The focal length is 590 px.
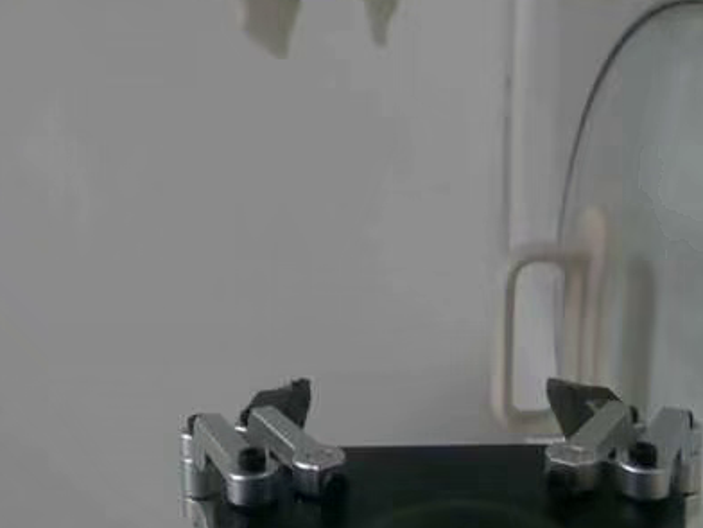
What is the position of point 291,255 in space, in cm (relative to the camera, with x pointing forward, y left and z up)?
(66.5, 6.5, 0.9)

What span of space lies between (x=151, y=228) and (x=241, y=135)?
14.5 centimetres

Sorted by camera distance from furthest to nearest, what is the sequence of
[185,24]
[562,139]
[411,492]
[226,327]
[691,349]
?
[226,327]
[185,24]
[562,139]
[691,349]
[411,492]

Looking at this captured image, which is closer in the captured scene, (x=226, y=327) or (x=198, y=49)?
(x=198, y=49)

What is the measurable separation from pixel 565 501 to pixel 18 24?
714 millimetres

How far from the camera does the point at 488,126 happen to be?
0.621 m

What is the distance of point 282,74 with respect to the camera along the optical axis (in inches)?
24.81

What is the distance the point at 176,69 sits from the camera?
638mm

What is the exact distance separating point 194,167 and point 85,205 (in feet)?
0.426

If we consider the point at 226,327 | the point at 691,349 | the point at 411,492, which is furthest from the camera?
the point at 226,327

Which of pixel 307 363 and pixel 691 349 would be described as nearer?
pixel 691 349

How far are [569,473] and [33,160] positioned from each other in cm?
67.7

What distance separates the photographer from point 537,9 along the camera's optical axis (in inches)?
19.45

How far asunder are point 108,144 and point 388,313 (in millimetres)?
356

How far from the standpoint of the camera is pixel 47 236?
26.85 inches

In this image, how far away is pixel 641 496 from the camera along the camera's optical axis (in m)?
0.146

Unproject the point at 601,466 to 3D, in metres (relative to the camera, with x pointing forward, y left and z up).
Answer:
(0.155, -0.068, -0.054)

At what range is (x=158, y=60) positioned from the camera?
63.7cm

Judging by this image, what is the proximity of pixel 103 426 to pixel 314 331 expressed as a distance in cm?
27.7

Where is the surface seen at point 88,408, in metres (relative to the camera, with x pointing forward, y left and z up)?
(0.715, 0.305, -0.168)

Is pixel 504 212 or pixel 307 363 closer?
pixel 504 212

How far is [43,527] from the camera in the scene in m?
0.748

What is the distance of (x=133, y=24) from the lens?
63.1 cm
